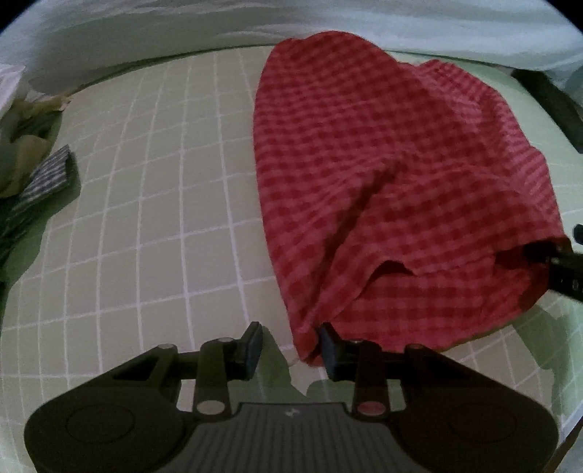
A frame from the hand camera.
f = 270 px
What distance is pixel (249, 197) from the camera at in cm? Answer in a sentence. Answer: It's 19.8 centimeters away.
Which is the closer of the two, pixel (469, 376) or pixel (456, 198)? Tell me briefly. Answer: Should be pixel (469, 376).
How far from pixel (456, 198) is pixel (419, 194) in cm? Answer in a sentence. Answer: They're about 2.9 centimeters apart.
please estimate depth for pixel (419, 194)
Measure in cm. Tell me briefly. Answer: Estimated at 17.6 centimeters.
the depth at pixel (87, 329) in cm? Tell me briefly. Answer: 14.7 centimeters.
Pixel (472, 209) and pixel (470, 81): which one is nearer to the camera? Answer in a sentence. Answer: The nearer one is pixel (472, 209).
